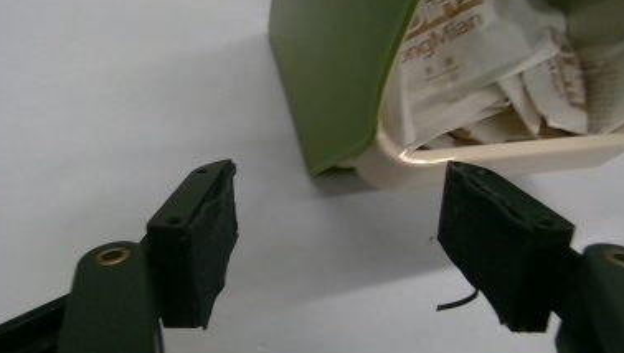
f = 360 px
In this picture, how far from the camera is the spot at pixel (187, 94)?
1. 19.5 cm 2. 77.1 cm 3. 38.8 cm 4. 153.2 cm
1
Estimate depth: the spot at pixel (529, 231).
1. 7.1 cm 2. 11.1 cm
1
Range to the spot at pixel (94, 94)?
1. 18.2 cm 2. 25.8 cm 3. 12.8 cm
1
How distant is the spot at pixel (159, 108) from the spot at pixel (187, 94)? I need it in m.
0.017 m
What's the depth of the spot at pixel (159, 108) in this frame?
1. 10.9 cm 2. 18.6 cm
2
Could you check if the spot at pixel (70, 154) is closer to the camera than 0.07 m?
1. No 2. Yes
1
